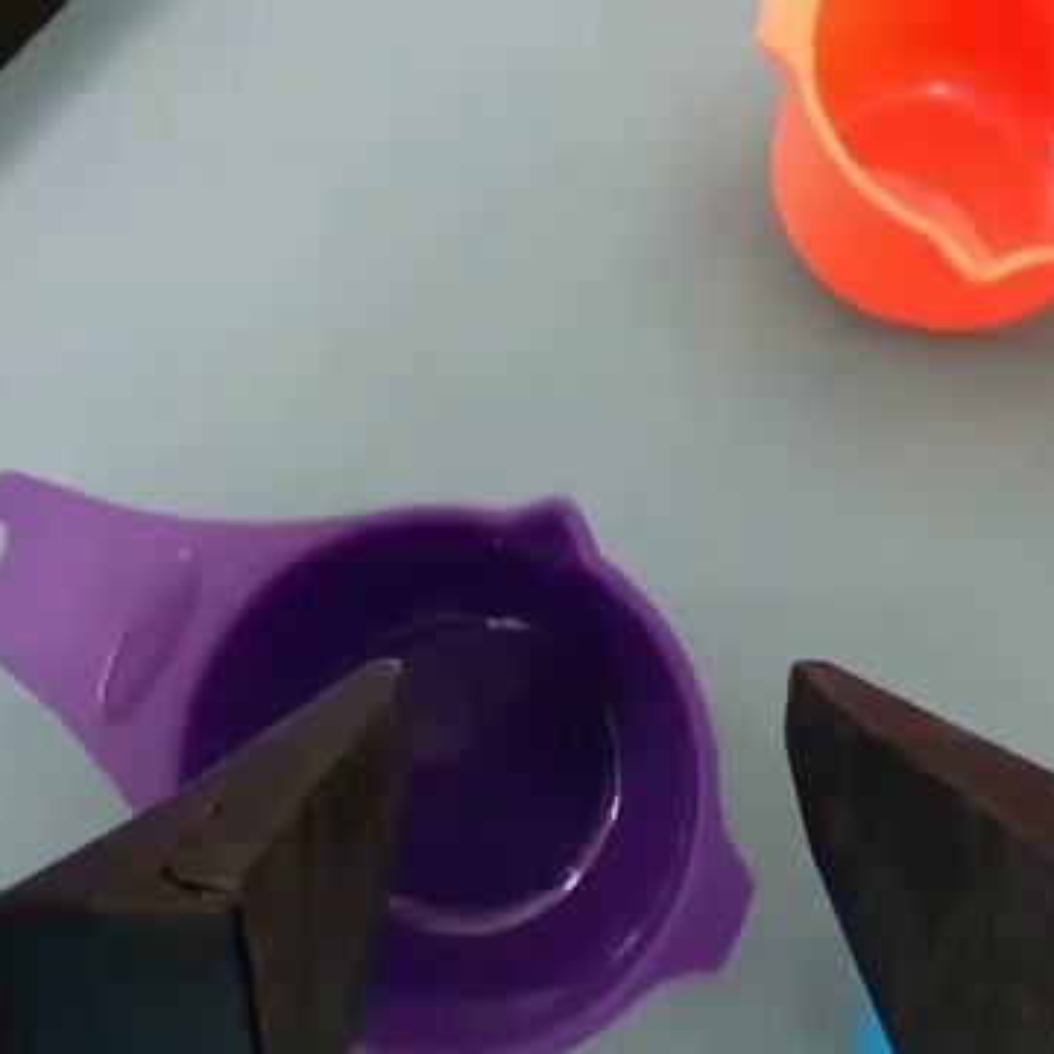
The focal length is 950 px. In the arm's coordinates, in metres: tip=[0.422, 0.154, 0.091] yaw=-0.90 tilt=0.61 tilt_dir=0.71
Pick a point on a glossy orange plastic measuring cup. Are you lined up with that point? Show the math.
Glossy orange plastic measuring cup: pixel (1023, 136)
Spot straight below the gripper: (579, 738)
Gap right in the image ≈ 0.100 m
Gap up in the image ≈ 0.130 m
Image right, in the arm's axes = (cos(yaw), sin(yaw)) = (cos(-0.90), sin(-0.90)) = (0.622, -0.783)
Image up, in the arm's axes = (-sin(yaw), cos(yaw)) = (0.783, 0.622)
Move = gap right · image right + gap up · image up = 0.100 · (0.622, -0.783) + 0.130 · (0.783, 0.622) = (0.164, 0.003) m
Target = tip + move = (0.422, 0.154) + (0.164, 0.003) = (0.586, 0.157) m
Length of the move = √(0.164² + 0.003²) = 0.164 m
Lined up (within 0.02 m)? 0.164 ≥ 0.02, so no
